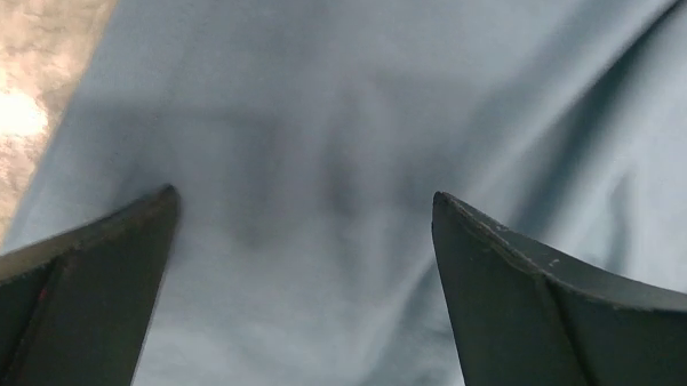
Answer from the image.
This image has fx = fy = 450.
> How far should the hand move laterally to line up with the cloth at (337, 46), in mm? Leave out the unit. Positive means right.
11
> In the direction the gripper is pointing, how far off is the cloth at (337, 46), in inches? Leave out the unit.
1.6
